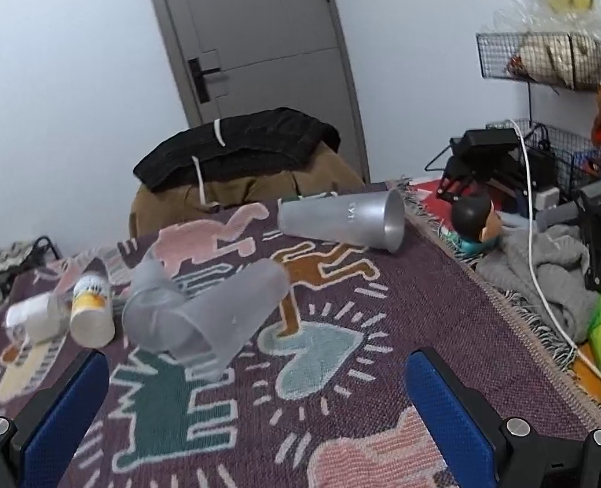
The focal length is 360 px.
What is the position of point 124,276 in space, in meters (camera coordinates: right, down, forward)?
(-0.314, 0.058, 0.583)

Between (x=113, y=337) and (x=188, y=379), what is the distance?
0.521 feet

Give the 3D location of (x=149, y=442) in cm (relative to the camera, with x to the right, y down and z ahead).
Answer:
(-14.0, 19.2, 28.2)

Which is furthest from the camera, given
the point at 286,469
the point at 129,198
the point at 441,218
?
the point at 129,198

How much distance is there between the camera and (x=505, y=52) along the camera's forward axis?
0.566 metres

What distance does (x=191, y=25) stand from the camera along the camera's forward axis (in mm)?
1462

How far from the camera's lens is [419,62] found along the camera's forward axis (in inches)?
43.07

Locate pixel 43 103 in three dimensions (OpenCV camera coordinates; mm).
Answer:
(-1343, -772, 1429)

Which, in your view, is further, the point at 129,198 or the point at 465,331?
the point at 129,198

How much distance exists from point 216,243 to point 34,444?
1.870 ft

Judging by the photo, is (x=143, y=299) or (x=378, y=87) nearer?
(x=143, y=299)

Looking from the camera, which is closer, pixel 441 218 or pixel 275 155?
pixel 441 218

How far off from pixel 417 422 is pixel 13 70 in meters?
2.212

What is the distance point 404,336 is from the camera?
0.354m

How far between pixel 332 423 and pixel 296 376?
0.068 metres

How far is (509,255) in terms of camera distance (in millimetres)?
393

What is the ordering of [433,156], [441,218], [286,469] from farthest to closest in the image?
[433,156] > [441,218] > [286,469]

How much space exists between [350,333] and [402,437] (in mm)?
140

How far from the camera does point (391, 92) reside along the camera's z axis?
1.402 m

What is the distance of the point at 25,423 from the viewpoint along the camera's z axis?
5.8 centimetres

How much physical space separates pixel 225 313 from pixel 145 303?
0.101 m

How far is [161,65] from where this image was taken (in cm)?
152.9

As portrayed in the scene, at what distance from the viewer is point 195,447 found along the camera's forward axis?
0.273 m
